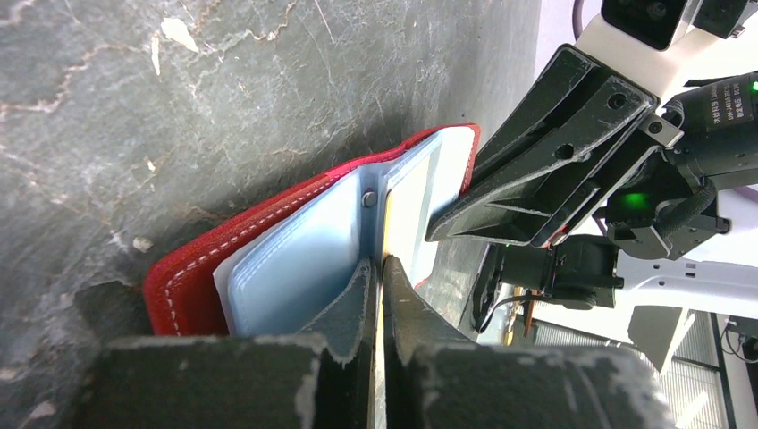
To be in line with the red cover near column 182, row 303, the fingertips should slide 0.042 meters to the left.
